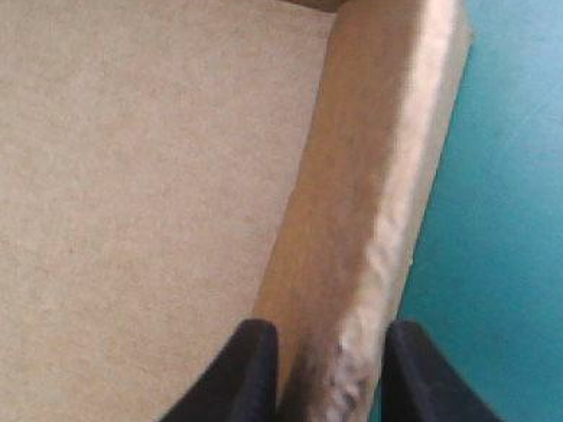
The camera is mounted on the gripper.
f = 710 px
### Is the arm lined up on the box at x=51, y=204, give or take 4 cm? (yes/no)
No.

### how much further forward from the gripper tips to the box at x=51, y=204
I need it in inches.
3.6 in.

